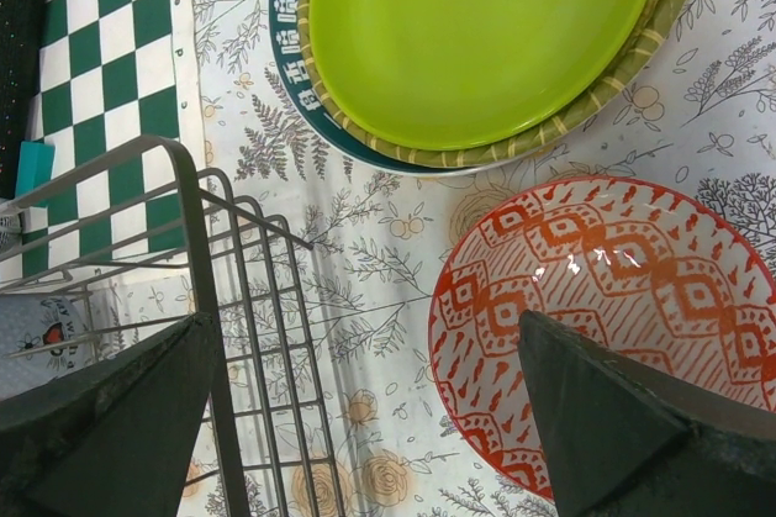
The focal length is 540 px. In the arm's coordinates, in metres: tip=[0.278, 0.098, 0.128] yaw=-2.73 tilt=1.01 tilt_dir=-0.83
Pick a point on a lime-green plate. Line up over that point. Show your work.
Lime-green plate: at (482, 43)
Spot straight below the gripper: (453, 313)
Offset right in the image ≈ 0.011 m
Offset up in the image ≈ 0.113 m
Image right, in the arm's axes = (cos(yaw), sin(yaw)) = (cos(-2.73), sin(-2.73)) = (-0.916, -0.400)
Image up, in the arm's axes = (-sin(yaw), cos(yaw)) = (0.400, -0.916)
Move = offset right · image right + offset up · image up = 0.011 · (-0.916, -0.400) + 0.113 · (0.400, -0.916) = (0.035, -0.108) m
New position = tip + move = (0.278, 0.098) + (0.035, -0.108) = (0.313, -0.010) m
Distance to move = √(0.035² + (-0.108)²) = 0.114 m
Lined up before moving (within 0.02 m)? 0.114 ≥ 0.02, so no
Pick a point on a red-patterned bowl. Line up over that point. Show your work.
Red-patterned bowl: at (631, 290)
Spot straight below the gripper: (453, 313)
Offset right in the image ≈ 0.064 m
Offset up in the image ≈ 0.009 m
Image right, in the arm's axes = (cos(yaw), sin(yaw)) = (cos(-2.73), sin(-2.73)) = (-0.916, -0.400)
Image up, in the arm's axes = (-sin(yaw), cos(yaw)) = (0.400, -0.916)
Move = offset right · image right + offset up · image up = 0.064 · (-0.916, -0.400) + 0.009 · (0.400, -0.916) = (-0.055, -0.034) m
New position = tip + move = (0.278, 0.098) + (-0.055, -0.034) = (0.223, 0.064) m
Distance to move = √((-0.055)² + (-0.034)²) = 0.065 m
Lined up before moving (within 0.02 m)? 0.065 ≥ 0.02, so no
